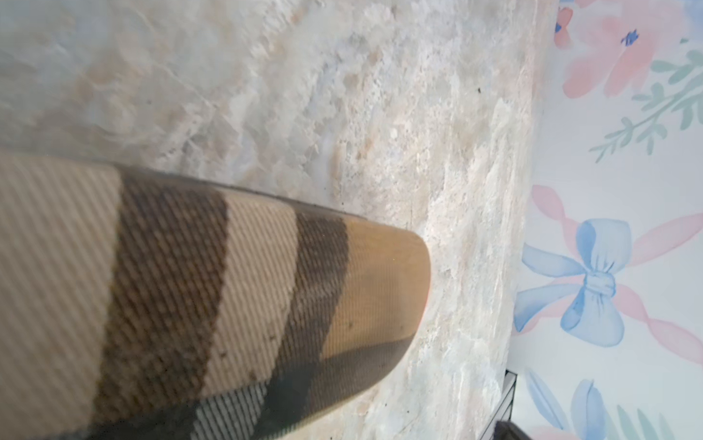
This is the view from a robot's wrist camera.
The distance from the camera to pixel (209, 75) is 9 cm.
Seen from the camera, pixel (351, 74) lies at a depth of 13 cm.
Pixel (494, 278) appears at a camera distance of 31 cm.
